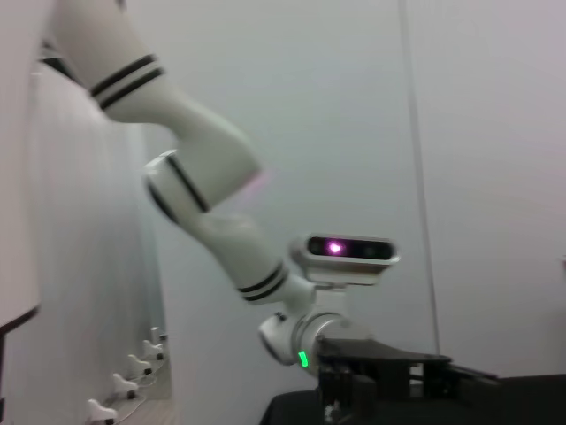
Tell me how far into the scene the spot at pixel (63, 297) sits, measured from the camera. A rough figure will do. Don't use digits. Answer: Two hundred four centimetres
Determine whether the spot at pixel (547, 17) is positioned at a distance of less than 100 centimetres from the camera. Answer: Yes
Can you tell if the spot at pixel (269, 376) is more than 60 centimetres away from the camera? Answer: Yes
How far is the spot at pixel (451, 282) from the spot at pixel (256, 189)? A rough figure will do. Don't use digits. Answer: Thirty-three centimetres
